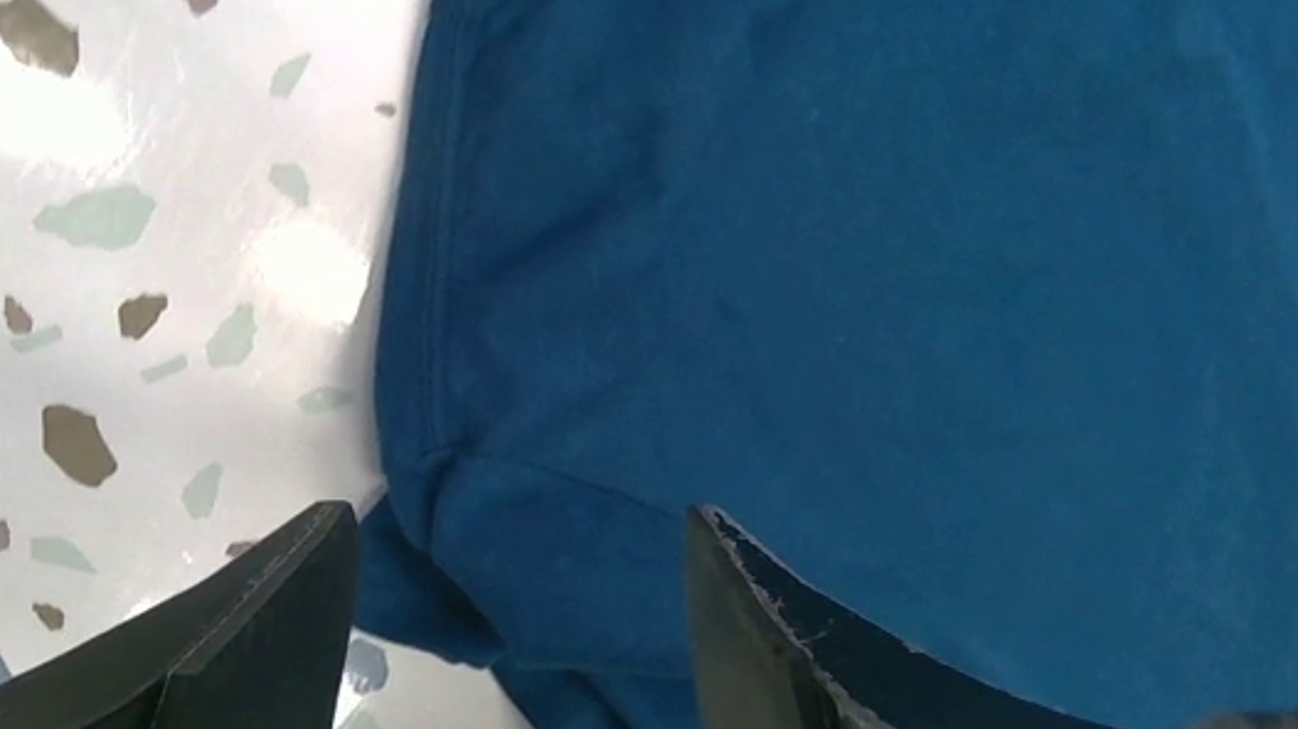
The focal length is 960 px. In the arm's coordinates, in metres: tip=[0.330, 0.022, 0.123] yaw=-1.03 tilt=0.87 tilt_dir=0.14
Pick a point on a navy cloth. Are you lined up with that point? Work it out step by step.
Navy cloth: at (875, 178)
Spot straight below the gripper: (352, 437)
Error right in the picture ≈ 0.172 m
Error up in the picture ≈ 0.078 m
Picture right, in the arm's axes = (cos(yaw), sin(yaw)) = (cos(-1.03), sin(-1.03)) = (0.515, -0.857)
Picture up, in the arm's axes = (-sin(yaw), cos(yaw)) = (0.857, 0.515)
Move = error right × picture right + error up × picture up = 0.172 × (0.515, -0.857) + 0.078 × (0.857, 0.515) = (0.155, -0.107) m
New position = tip + move = (0.330, 0.022) + (0.155, -0.107) = (0.485, -0.085) m
Distance to move = √(0.155² + (-0.107)²) = 0.188 m
Lined up (within 0.02 m)? 0.188 ≥ 0.02, so no
